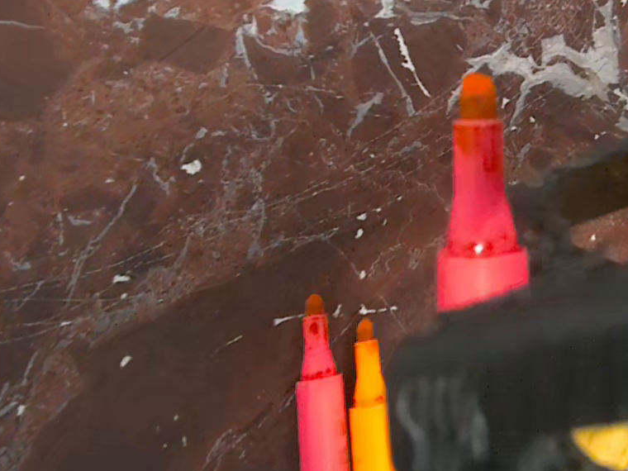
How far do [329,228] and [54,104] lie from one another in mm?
108

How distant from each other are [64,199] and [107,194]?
0.044ft

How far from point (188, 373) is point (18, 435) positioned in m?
0.050

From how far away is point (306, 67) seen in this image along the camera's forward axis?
0.763ft

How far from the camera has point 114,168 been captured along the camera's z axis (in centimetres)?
23.2

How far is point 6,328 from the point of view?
225mm

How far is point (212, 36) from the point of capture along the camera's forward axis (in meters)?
0.238

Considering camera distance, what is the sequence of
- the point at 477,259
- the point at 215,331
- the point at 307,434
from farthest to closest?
the point at 215,331, the point at 307,434, the point at 477,259

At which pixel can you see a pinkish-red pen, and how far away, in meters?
(478, 212), 0.082 meters

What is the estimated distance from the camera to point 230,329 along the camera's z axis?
0.218m

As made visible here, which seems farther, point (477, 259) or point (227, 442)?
point (227, 442)

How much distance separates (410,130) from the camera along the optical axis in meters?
0.224

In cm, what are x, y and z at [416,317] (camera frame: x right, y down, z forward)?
(4.0, 2.9, 21.3)

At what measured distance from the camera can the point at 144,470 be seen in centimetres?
21.3

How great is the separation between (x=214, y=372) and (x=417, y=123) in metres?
0.111

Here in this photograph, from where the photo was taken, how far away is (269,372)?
21.4 cm

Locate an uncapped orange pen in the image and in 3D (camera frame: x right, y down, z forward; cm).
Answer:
(371, 435), at (2.1, 6.1, 19.6)

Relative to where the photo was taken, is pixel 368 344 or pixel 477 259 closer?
pixel 477 259

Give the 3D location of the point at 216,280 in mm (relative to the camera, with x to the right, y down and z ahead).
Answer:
(-31, 13, 221)
